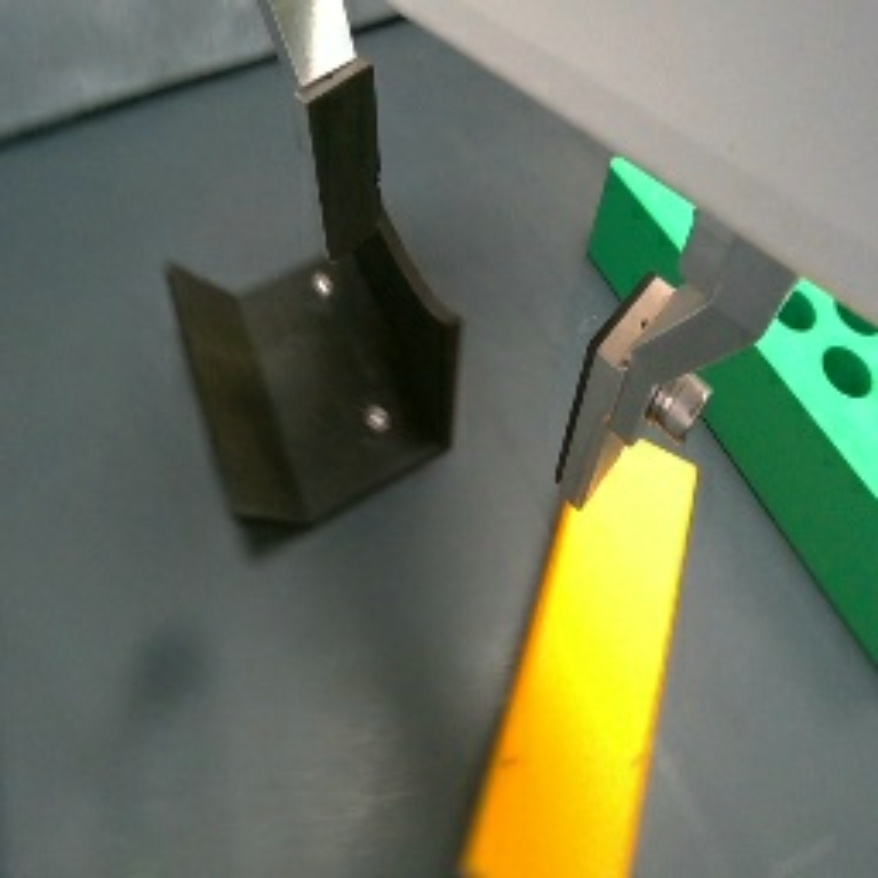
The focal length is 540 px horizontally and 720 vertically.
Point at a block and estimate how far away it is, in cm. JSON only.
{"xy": [564, 793], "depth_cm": 18.4}
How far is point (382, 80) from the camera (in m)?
0.400
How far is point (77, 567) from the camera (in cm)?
24.5
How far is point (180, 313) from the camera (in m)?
0.257
